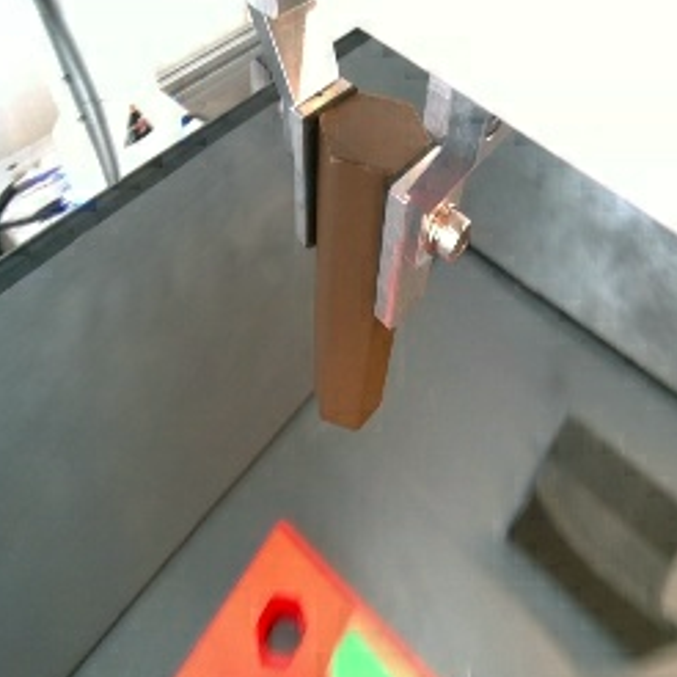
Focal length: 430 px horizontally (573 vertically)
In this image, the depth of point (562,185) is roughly fifty-two centimetres.
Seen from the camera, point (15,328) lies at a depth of thirty-one centimetres.
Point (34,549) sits thirty-one centimetres from the camera.
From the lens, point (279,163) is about forty-three centimetres away.
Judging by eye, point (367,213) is twelve centimetres from the camera.
